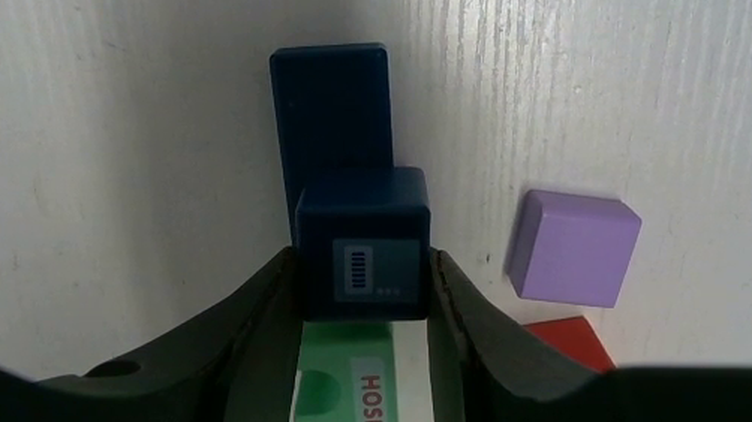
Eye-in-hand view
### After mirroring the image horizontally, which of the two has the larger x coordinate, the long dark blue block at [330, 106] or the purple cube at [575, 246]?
the long dark blue block

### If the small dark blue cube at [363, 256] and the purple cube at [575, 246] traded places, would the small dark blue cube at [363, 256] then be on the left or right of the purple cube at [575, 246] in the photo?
right

